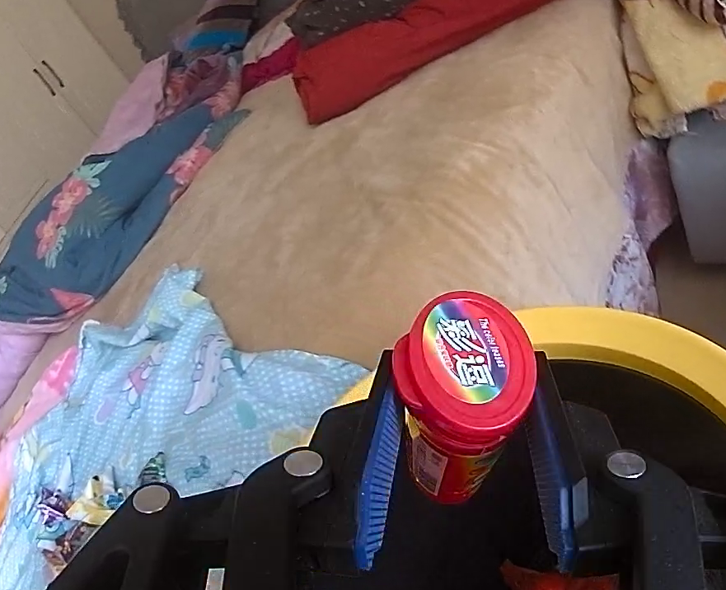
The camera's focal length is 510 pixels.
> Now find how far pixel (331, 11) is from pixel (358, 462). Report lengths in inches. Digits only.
29.7
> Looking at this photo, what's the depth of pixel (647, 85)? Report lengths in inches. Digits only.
20.4
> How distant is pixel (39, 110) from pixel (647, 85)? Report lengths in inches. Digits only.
121.6
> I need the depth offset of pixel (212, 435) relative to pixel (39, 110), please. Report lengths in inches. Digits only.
-80.3
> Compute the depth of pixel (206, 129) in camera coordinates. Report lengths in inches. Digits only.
43.6
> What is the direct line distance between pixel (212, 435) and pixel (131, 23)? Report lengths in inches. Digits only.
92.5
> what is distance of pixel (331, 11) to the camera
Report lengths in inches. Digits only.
27.0
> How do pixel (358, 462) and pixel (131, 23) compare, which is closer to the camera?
pixel (358, 462)
